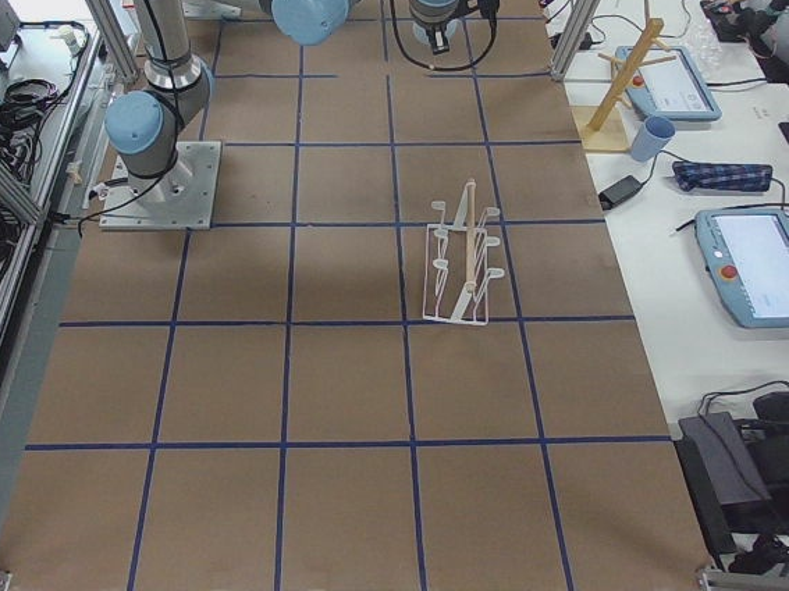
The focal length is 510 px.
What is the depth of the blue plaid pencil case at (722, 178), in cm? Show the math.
Edges: (676, 176), (769, 179)
True span ≈ 22.6 cm
Apparent span = √((769 - 676)² + (179 - 176)²) = 93 px
Depth = focal length · true span / apparent span = 510 · 22.6 / 93 = 123.9 cm
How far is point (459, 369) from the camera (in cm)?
101.0
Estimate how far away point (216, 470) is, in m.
0.927
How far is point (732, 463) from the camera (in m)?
0.909
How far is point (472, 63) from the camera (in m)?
1.435
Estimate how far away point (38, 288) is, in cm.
198.8
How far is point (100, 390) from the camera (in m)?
0.999
